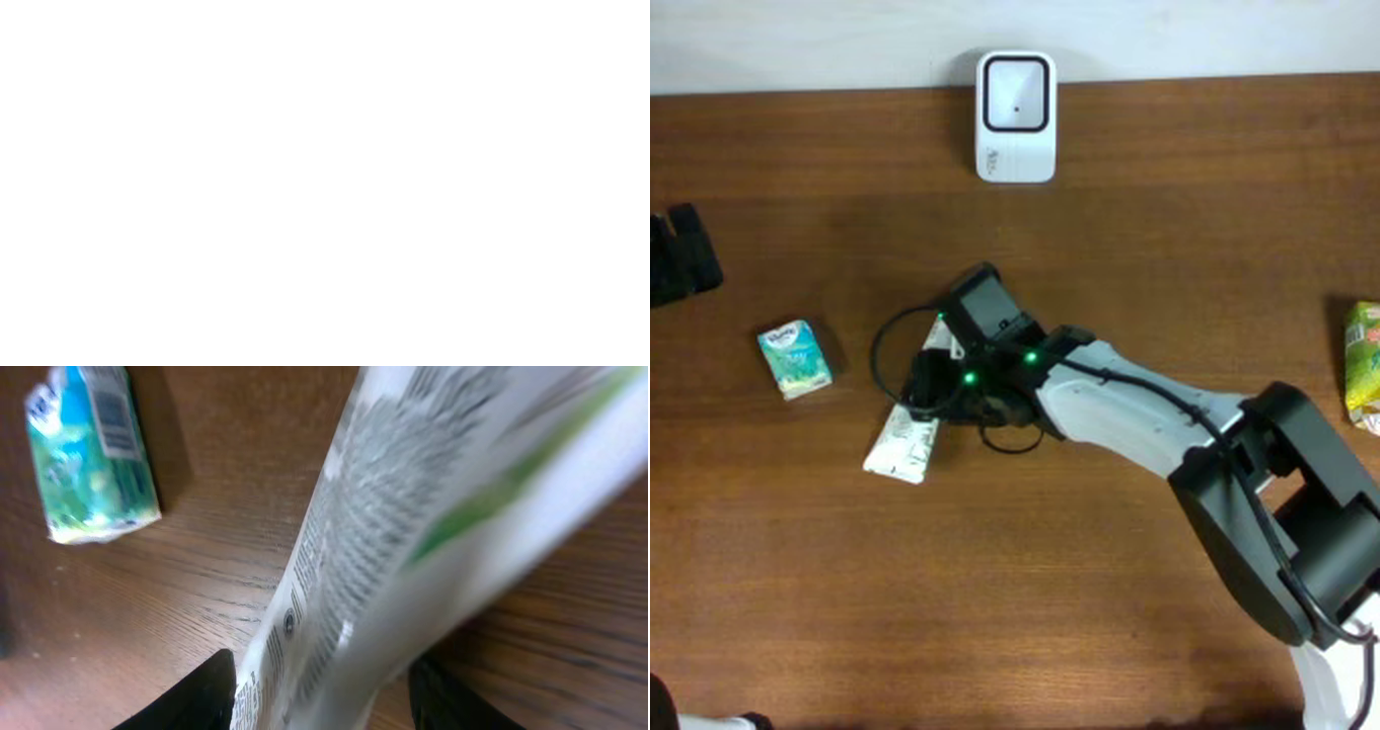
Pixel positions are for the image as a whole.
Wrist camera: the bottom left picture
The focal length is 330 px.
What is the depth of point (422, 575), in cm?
9.4
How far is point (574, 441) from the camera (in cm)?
7.4
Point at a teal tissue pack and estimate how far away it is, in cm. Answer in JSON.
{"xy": [89, 457], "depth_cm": 14.0}
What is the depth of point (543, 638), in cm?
8.2
